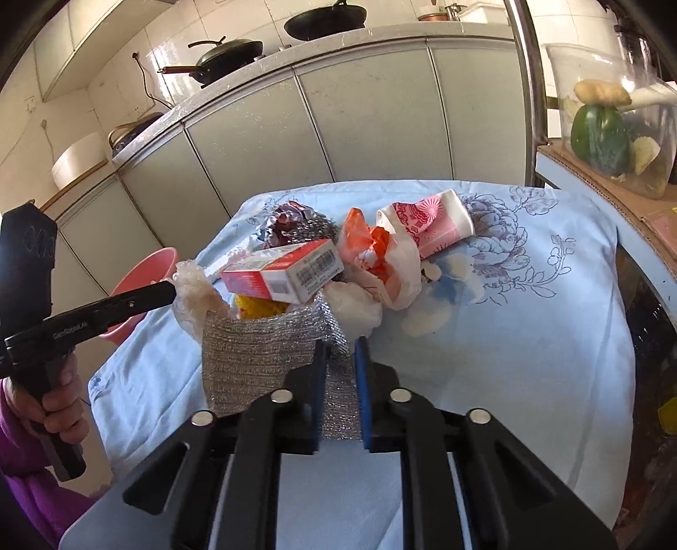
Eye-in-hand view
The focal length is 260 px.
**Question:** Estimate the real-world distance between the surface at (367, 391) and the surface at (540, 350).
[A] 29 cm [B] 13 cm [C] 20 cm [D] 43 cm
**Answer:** B

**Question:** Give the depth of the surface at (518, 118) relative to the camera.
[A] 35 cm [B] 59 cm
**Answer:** B

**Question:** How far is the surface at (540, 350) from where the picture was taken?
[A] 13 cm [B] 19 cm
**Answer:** A

